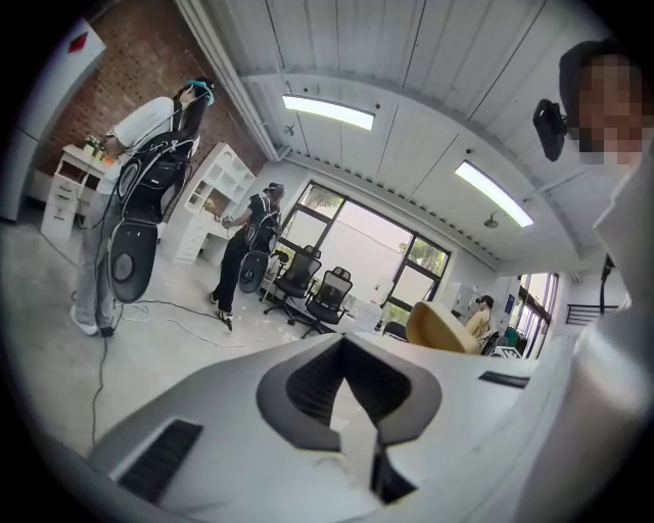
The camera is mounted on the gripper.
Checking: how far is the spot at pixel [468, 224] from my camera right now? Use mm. about 2209 mm
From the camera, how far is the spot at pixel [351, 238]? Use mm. about 2928 mm
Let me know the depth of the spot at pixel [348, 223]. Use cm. about 296.1 cm
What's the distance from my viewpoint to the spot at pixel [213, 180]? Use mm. about 1747 mm
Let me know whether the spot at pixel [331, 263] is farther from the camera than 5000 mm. no
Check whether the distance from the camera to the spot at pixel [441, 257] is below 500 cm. yes
